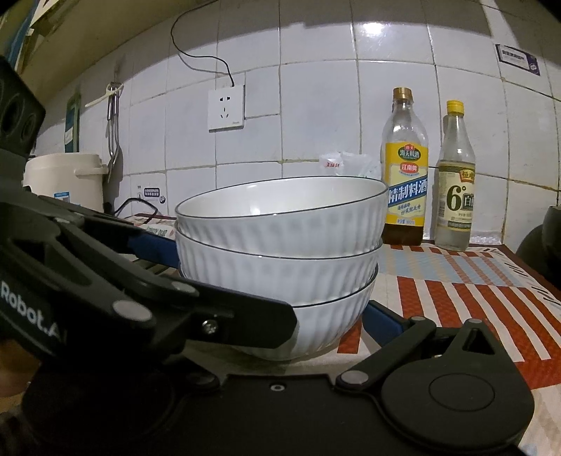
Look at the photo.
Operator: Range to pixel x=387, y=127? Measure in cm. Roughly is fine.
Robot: 37cm.
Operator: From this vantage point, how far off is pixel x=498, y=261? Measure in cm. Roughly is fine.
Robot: 29cm.
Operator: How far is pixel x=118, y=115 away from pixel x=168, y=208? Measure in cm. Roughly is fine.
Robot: 36cm.
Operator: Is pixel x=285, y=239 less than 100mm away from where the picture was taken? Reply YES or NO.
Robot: YES.
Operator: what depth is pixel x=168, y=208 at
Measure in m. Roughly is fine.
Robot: 0.62m.
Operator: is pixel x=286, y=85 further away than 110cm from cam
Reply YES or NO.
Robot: NO.
